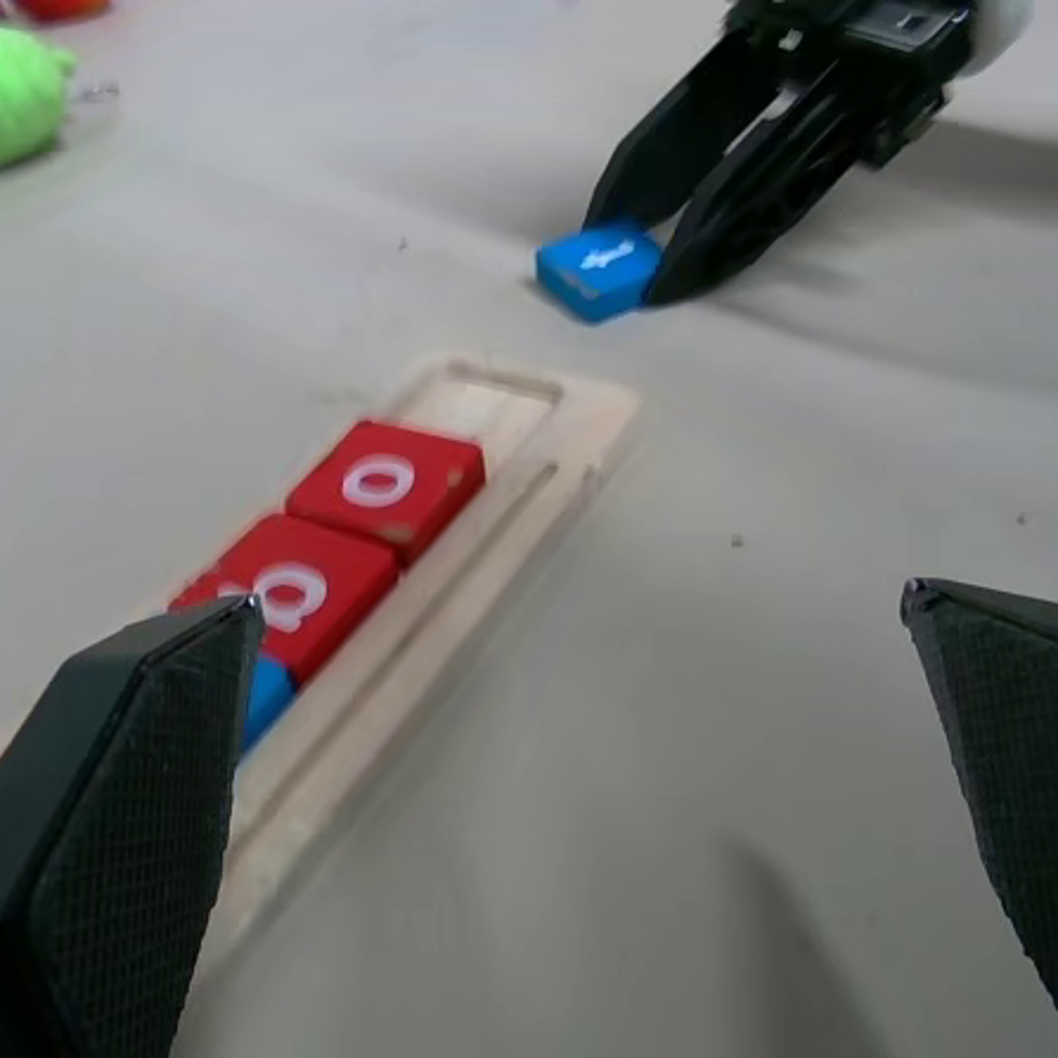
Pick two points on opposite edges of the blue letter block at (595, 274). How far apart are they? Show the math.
True size ≈ 3.1 cm
Edge pixels: (550, 291), (659, 251)
Size in the image = √((659 − 550)² + (291 − 251)²) = 116 px
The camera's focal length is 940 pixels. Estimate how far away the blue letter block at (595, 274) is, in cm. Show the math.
Distance from the camera = focal length × true size / size in the image = 940 × 3.1 / 116 = 25.1 cm
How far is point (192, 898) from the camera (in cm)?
8.2
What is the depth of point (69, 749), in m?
0.067
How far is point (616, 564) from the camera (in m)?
0.177
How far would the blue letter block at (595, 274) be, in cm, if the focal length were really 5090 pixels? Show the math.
Distance from the camera = focal length × true size / size in the image = 5090 × 3.1 / 116 = 136.0 cm
